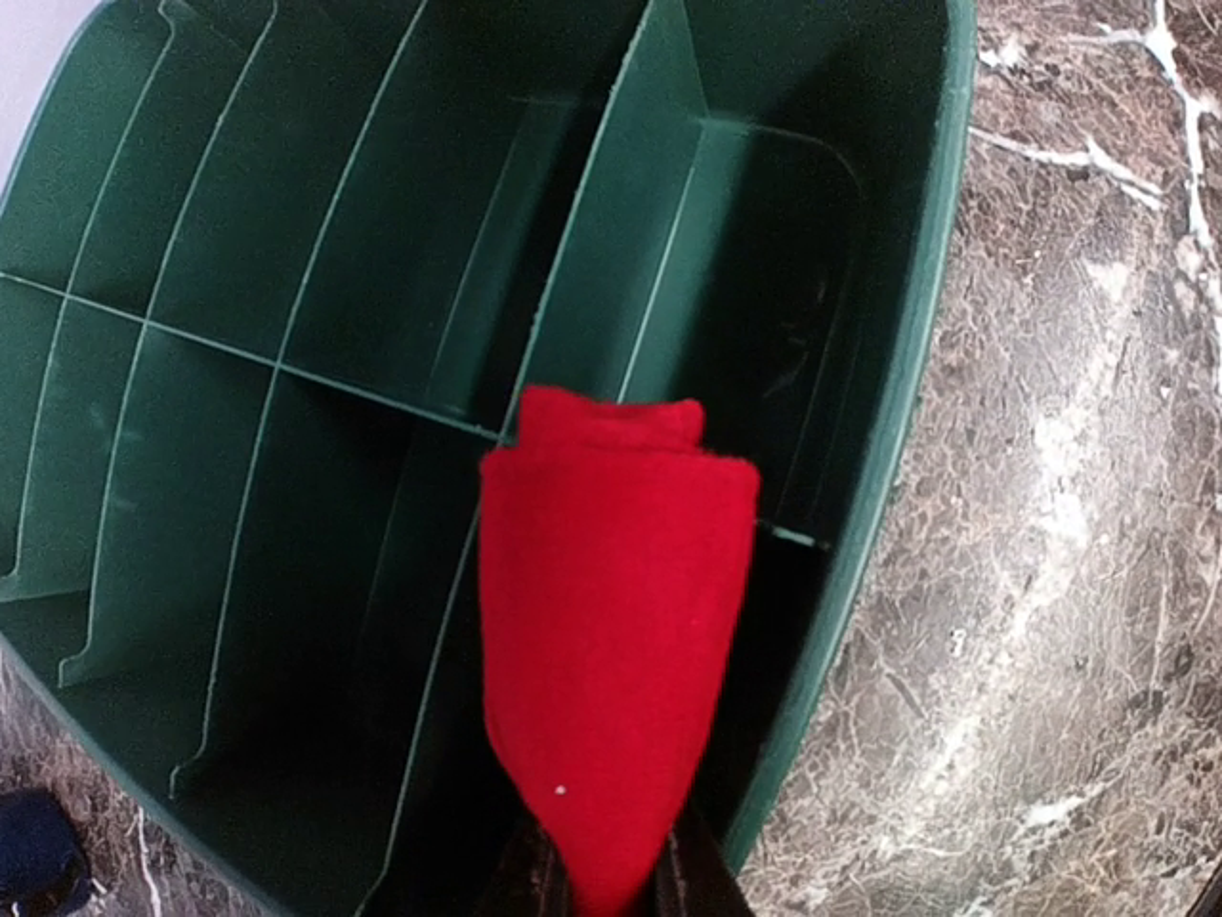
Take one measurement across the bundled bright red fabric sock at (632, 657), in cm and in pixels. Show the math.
Real size ≈ 3.0 cm
Endpoints: (484, 645), (724, 666)
Size in the image = √((724 − 484)² + (666 − 645)²) = 241 px
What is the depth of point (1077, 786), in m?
0.14
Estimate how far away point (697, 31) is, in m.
0.14
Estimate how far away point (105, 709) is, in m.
0.14
